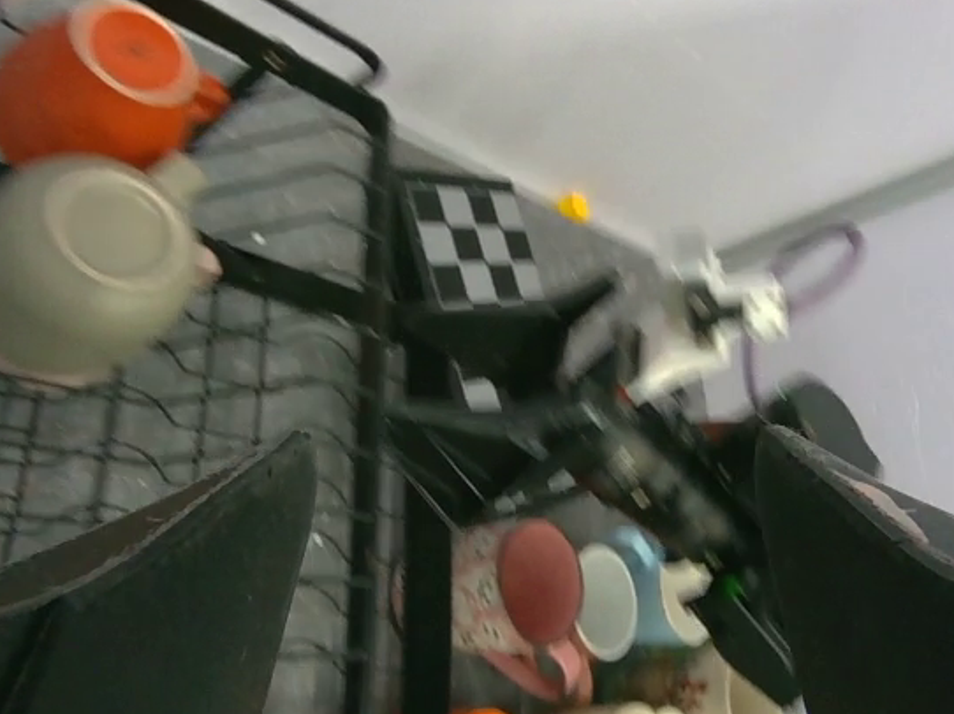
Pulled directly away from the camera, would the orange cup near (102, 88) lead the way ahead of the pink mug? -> no
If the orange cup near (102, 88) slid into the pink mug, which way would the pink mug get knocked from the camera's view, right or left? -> right
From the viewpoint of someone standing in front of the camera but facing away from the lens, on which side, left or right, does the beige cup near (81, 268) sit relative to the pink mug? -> left
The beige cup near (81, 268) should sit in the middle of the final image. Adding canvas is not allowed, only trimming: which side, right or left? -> right
